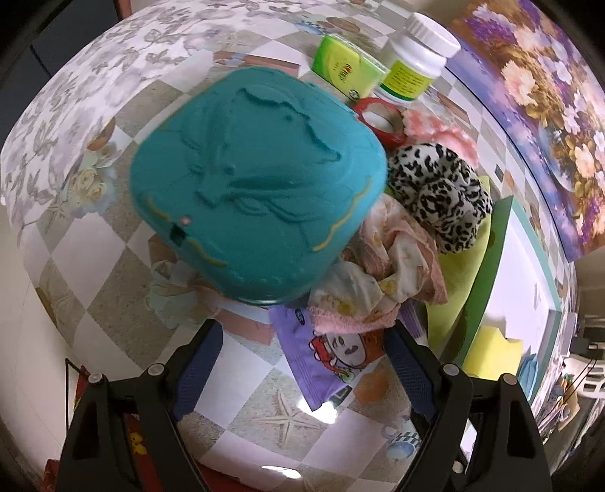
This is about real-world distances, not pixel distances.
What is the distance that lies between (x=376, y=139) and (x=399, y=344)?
0.09 m

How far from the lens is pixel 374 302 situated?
0.09m

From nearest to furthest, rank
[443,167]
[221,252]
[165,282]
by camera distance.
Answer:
[221,252] → [443,167] → [165,282]

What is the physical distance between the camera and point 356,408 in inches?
5.82

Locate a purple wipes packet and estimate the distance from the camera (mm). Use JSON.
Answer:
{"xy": [325, 356], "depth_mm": 115}

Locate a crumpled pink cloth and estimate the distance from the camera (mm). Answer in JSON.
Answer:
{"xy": [382, 273], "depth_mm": 97}

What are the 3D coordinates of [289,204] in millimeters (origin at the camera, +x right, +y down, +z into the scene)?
(-3, -16, 64)

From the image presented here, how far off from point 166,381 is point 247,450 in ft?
0.38

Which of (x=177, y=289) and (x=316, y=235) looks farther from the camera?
(x=177, y=289)

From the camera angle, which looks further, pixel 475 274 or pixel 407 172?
pixel 475 274

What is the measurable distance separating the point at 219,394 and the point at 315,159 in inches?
5.86

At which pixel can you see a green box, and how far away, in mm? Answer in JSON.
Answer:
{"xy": [348, 68], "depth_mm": 144}

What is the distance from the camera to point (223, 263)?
6.1 cm

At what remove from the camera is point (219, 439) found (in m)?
0.12

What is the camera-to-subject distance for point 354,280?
0.09 metres

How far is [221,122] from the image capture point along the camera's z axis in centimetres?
6.1

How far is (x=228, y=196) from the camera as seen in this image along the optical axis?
61 millimetres

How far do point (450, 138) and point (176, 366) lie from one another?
0.22 metres

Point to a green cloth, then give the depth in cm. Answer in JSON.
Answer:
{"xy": [461, 303], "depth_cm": 14.8}

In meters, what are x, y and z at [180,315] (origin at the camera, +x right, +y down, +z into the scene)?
(-0.078, 0.036, 0.132)

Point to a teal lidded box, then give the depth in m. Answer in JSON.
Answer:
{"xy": [257, 182], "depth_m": 0.062}

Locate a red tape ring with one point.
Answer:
(382,117)

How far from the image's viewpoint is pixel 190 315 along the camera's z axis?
0.437 ft
